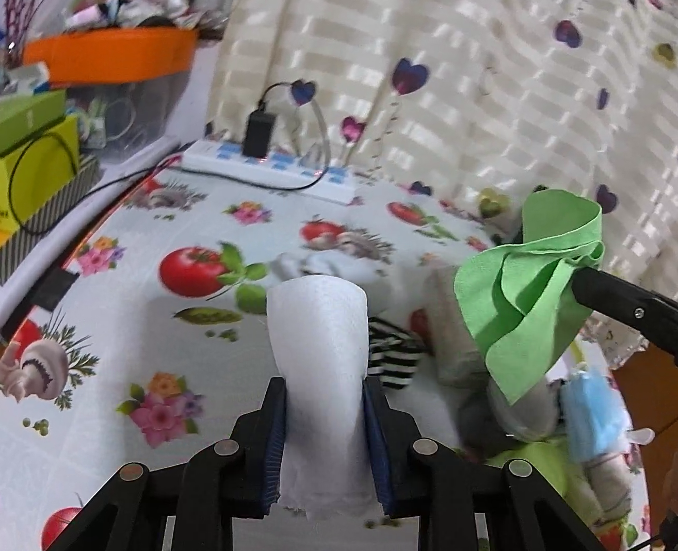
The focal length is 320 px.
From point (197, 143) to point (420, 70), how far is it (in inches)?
14.40

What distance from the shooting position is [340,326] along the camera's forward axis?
125mm

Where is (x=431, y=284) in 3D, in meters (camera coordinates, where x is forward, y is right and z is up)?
(0.300, 0.090, -0.007)

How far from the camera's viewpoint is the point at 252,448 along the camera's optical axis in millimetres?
74

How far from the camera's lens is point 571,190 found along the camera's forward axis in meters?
0.547

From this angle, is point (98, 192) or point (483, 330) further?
point (98, 192)

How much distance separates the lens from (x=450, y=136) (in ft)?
1.636

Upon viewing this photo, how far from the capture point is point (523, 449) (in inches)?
6.64

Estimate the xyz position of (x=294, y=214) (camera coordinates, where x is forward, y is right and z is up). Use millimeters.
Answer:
(393, -55, 77)

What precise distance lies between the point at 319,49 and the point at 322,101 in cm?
9.5

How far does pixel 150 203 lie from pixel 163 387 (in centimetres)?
23.9

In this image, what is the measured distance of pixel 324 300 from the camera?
13.1cm

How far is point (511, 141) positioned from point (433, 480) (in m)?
0.614

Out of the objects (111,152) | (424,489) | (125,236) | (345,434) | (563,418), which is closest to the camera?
(424,489)

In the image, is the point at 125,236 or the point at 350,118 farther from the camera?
the point at 350,118

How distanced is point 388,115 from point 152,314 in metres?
0.460

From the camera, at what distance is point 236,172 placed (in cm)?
41.4

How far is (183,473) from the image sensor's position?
60 mm

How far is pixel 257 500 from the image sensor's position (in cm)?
5.8

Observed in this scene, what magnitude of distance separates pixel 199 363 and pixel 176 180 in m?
0.284

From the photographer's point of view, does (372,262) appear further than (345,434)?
Yes

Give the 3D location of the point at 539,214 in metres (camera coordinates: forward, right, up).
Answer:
(0.129, 0.096, 0.031)

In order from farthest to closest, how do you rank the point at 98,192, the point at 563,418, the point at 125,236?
the point at 98,192, the point at 125,236, the point at 563,418
